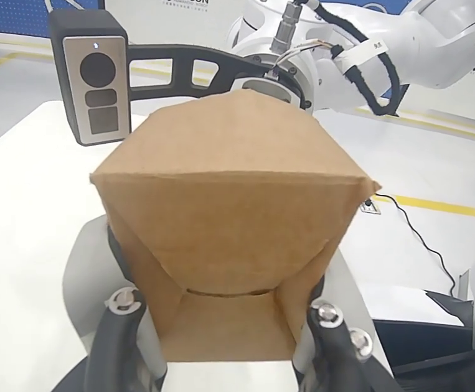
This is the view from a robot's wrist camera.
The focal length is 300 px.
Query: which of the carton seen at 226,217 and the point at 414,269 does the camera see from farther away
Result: The point at 414,269
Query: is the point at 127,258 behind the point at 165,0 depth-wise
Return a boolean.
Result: False
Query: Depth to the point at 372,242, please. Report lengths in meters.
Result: ~1.50 m
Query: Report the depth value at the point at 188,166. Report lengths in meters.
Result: ~0.08 m
